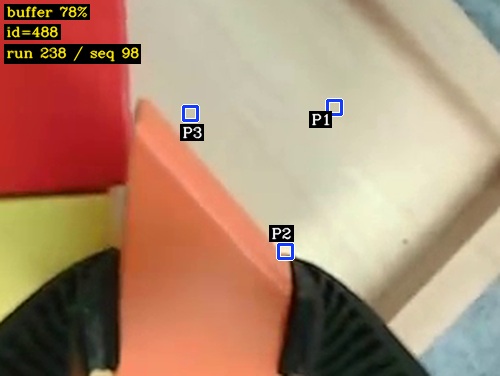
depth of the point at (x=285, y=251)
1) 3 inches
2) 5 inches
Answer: 2
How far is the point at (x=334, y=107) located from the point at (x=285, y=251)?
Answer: 1 inch
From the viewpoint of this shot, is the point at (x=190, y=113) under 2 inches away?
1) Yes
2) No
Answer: 2
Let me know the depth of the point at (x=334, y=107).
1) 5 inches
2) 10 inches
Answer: 1
